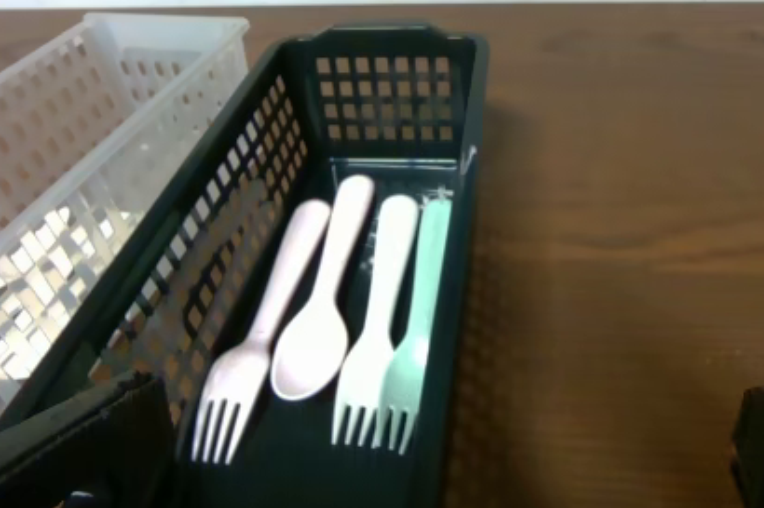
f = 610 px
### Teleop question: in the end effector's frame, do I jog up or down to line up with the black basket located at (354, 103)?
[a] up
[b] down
b

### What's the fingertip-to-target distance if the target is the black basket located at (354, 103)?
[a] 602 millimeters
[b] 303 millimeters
b

